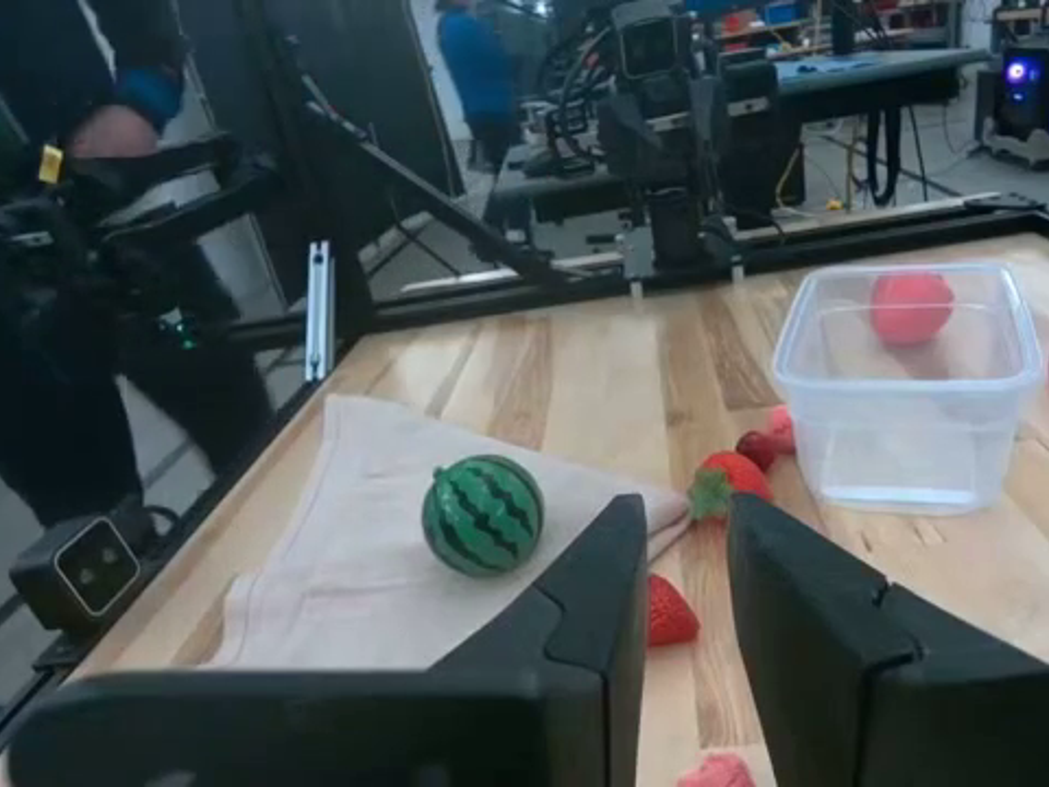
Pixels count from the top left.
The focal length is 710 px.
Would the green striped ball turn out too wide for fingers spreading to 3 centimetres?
yes

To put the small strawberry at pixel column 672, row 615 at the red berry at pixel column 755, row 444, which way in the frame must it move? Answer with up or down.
up

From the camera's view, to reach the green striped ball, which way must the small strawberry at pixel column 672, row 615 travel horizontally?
left

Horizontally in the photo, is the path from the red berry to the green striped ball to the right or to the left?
left

